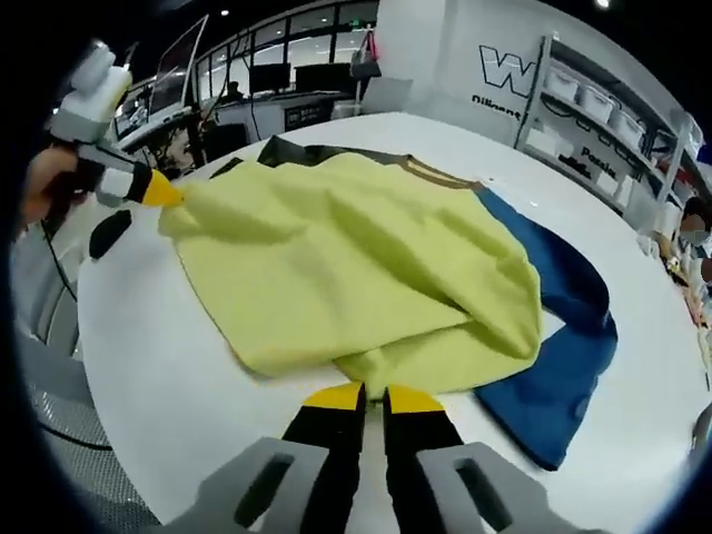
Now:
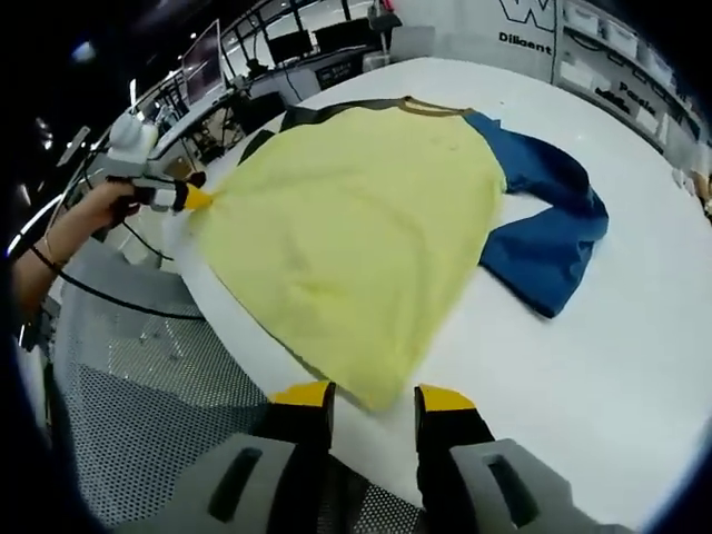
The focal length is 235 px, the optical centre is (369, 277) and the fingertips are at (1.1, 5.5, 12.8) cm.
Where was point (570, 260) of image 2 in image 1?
[578, 398]
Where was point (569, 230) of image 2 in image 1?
[580, 360]
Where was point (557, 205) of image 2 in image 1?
[571, 324]
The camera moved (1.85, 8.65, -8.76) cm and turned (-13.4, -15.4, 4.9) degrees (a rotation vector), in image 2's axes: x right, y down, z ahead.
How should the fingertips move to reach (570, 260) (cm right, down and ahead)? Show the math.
In image 1: (578, 398)
Lens distortion: too large to triangulate
Depth by eye ≈ 14.3 cm
Right of the camera ≈ 16.8 cm
Down from the camera ≈ -1.4 cm
From the fingertips = (right, down, depth) - fingertips = (16.8, -1.4, 14.3) - (1.1, 5.5, 12.8) = (15.7, -6.9, 1.5) cm
Would the fingertips close on that exact spot? no
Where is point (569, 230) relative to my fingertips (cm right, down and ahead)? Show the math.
In image 1: (580, 360)
Lens distortion: too large to triangulate
Depth by eye ≈ 15.3 cm
Right of the camera ≈ 18.2 cm
Down from the camera ≈ -4.3 cm
From the fingertips = (right, down, depth) - fingertips = (18.2, -4.3, 15.3) - (1.1, 5.5, 12.8) = (17.1, -9.8, 2.5) cm
Would the fingertips close on that exact spot? no
